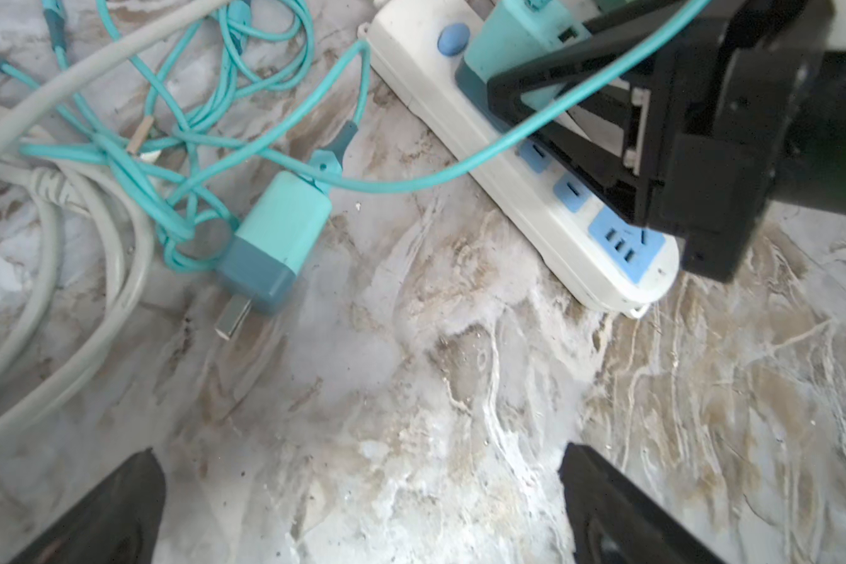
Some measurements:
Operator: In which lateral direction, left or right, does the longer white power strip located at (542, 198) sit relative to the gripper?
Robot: right
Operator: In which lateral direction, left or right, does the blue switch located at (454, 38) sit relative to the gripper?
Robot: right
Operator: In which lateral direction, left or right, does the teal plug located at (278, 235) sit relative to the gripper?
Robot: left
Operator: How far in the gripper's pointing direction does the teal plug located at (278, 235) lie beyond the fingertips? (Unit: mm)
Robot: 75 mm
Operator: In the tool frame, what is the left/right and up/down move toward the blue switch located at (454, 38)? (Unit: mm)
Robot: 44 mm to the right, 73 mm up
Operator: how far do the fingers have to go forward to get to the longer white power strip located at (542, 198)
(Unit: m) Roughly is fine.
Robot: 0.12 m
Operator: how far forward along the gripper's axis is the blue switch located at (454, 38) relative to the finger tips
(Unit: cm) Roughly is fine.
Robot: 16 cm
